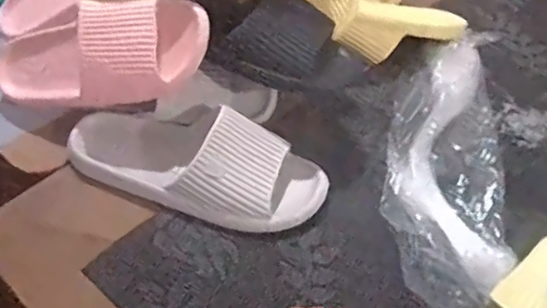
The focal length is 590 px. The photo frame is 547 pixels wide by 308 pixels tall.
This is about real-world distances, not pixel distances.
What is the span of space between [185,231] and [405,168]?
270 mm

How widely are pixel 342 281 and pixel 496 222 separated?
0.19 m

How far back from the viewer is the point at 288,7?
2.117ft

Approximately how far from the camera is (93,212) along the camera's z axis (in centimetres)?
60.8

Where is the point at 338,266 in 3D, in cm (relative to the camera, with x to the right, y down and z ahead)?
(6.5, 11.8, 63.0)

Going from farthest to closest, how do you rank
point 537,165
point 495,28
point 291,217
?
1. point 495,28
2. point 537,165
3. point 291,217

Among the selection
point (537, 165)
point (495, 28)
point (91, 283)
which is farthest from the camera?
point (495, 28)

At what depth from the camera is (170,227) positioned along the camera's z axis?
2.029 ft

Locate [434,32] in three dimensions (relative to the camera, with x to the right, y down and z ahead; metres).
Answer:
(0.208, -0.158, 0.816)

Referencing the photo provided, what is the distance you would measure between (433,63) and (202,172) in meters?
0.38

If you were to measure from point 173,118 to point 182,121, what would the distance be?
0.01m

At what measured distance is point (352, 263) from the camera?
25.02 inches

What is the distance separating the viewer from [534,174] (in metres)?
0.75

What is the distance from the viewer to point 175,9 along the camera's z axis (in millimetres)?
613

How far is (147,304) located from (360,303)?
214 mm

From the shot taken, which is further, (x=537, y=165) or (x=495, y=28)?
(x=495, y=28)

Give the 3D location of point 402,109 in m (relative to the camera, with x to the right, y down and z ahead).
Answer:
(0.159, -0.056, 0.778)

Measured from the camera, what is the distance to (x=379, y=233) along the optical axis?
0.66 metres

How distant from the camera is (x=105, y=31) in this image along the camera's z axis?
1.952ft

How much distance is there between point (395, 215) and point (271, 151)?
0.15 meters

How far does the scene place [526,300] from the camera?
56.0 centimetres

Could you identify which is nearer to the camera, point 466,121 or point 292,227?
point 292,227

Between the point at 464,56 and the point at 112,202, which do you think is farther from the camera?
the point at 464,56
